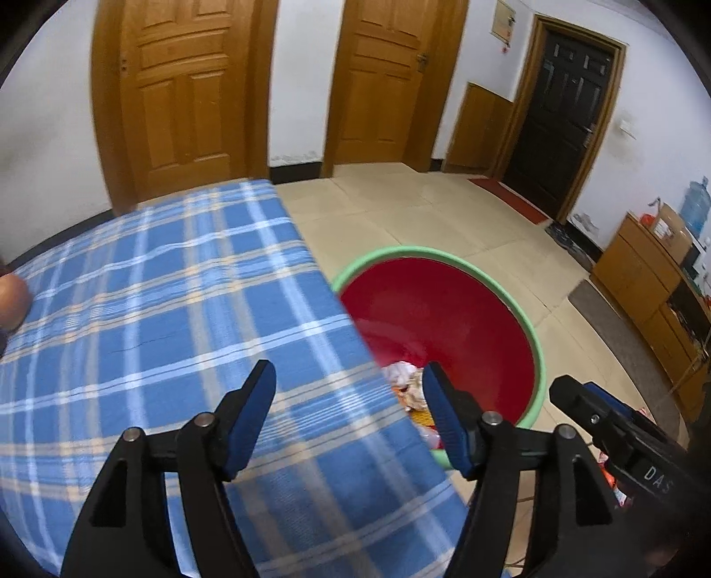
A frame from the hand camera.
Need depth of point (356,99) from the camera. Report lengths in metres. Around 1.542 m.
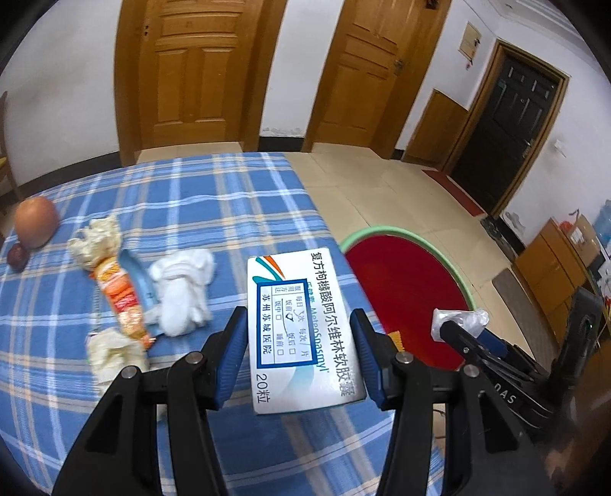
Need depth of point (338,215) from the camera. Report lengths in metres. Around 1.264 m.
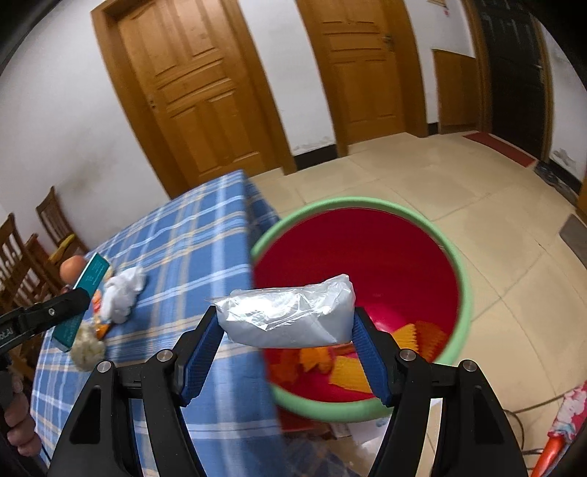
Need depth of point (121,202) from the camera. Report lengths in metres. Around 1.413 m.
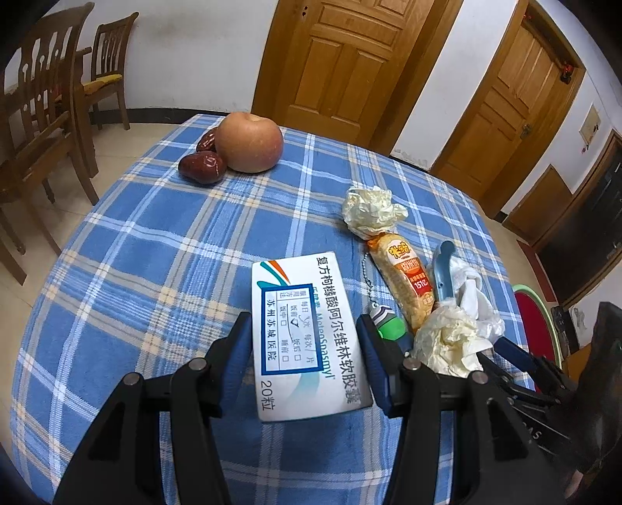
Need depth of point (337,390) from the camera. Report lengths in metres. Around 0.087 m.
